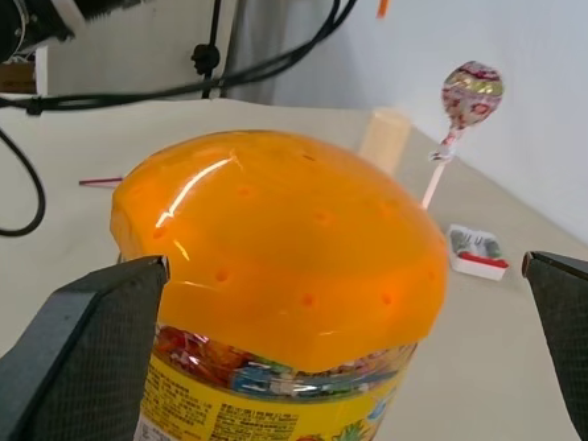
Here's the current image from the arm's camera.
What distance separates point column 223, row 424 from the camera, in cm?
Looks like 19.0 cm.

Find the distance between point column 291, row 267 and the camera. (in cm)
Its depth is about 17.3 cm.

Is point column 233, row 429 more than 10 cm from where the picture was taken? Yes or no?
yes

How far is point column 317, row 252 from where the picture was taken, in cm?
It's about 17.7 cm away.

Could you check which is nearer to the camera, point column 498, row 289 or point column 225, row 275?
The closer one is point column 225, row 275.

If I drew a straight line from point column 223, row 424 to point column 498, row 289, how long would it be, in cm?
I get 43.9 cm.

